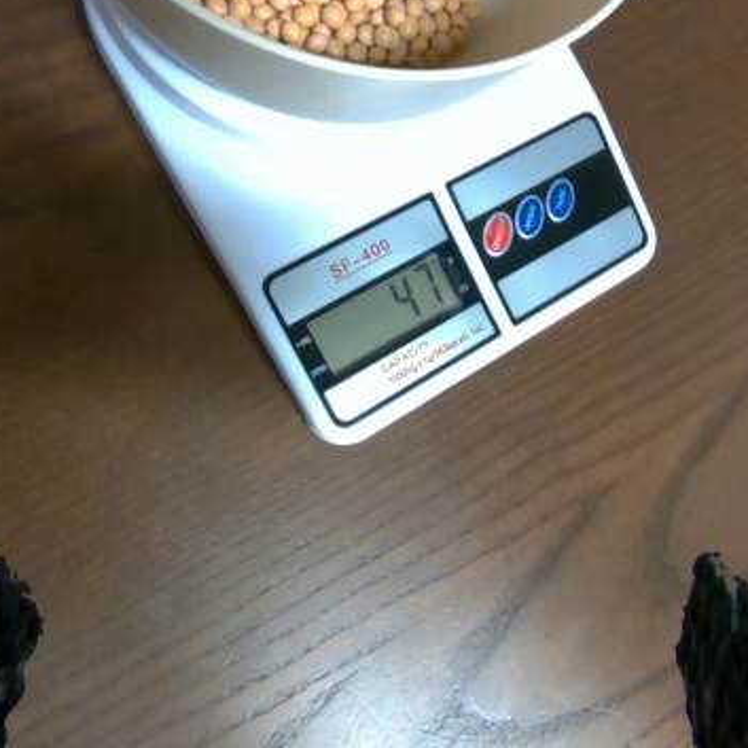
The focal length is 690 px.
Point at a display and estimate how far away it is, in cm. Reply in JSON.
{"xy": [412, 299], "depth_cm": 23.1}
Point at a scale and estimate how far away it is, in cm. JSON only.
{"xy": [416, 236], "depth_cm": 23.2}
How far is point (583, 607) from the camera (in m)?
0.253
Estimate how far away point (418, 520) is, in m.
0.241
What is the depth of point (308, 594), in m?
0.229
